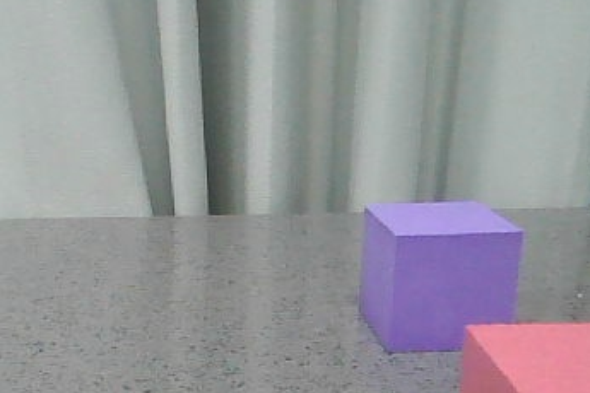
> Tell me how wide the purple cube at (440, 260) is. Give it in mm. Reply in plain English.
The span of the purple cube at (440, 260) from edge to edge is 80 millimetres.
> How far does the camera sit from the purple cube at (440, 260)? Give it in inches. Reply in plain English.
Relative to the camera, the purple cube at (440, 260) sits at a depth of 15.4 inches.
